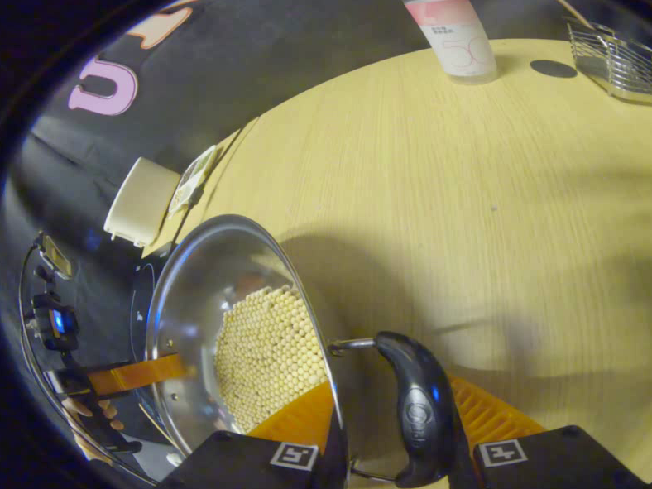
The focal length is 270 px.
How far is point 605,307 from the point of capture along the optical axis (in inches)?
3.22

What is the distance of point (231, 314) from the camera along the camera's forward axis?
26.8 cm

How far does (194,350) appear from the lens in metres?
0.276

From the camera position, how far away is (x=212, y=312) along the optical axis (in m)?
0.277

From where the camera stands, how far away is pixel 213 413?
0.237m

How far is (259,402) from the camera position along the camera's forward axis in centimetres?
20.7

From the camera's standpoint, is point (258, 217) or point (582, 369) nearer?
point (582, 369)

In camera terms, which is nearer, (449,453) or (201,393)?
(449,453)

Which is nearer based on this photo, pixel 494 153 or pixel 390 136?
pixel 494 153

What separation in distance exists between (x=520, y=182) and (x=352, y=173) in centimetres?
14.9

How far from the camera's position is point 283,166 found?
1.071ft

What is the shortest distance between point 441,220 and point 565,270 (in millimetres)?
93

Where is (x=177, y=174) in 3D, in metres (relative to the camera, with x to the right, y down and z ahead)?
(-0.447, -0.234, 0.664)

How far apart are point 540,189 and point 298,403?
8.06 inches

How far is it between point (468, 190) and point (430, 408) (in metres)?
0.160

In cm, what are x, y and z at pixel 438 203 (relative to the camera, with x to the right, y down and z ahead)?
(7.9, -3.5, 17.7)

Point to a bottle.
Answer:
[454, 31]

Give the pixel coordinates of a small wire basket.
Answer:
(619,64)

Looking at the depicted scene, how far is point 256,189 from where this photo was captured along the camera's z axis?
1.135 feet
